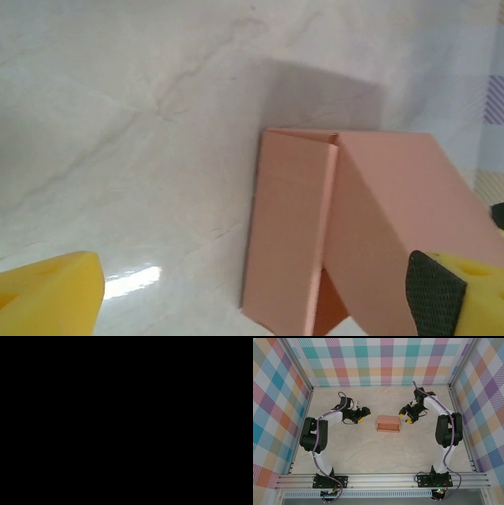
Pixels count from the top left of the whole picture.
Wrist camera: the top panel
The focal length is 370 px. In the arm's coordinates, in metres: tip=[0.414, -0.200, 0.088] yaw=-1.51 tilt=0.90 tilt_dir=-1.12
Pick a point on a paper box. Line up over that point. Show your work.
Paper box: pixel (371, 226)
Where the gripper would land: (119, 210)
Offset right in the image: about 0.078 m
Offset up in the image: about -0.015 m
Image right, in the arm's axes = (cos(yaw), sin(yaw)) = (cos(-1.51), sin(-1.51)) = (0.061, -0.998)
Image up, in the arm's axes = (-sin(yaw), cos(yaw)) = (0.998, 0.061)
Move = offset right * image right + offset up * image up = 0.078 * (0.061, -0.998) + (-0.015) * (0.998, 0.061) = (-0.010, -0.079) m
New position = tip + move = (0.414, -0.200) + (-0.010, -0.079) = (0.404, -0.279) m
Length of the move = sqrt((-0.010)^2 + (-0.079)^2) = 0.080 m
Lined up before moving (within 0.02 m)? 0.080 >= 0.02, so no
